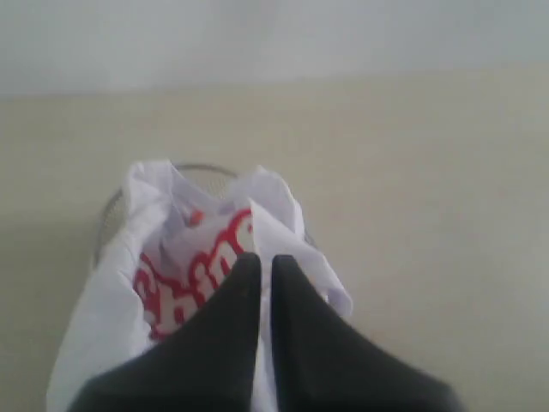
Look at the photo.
| front-most of the spot at [194, 178], the spot at [103, 69] | the spot at [194, 178] |
| the spot at [478, 102] distance to camera | 755mm |
| camera-to-spot at [43, 299] distance | 450mm |
| the spot at [521, 341]-the spot at [90, 127] closer to camera | the spot at [521, 341] |
| range the spot at [482, 342] to the spot at [478, 102] | 454mm |
| depth at the spot at [482, 342] | 460mm |
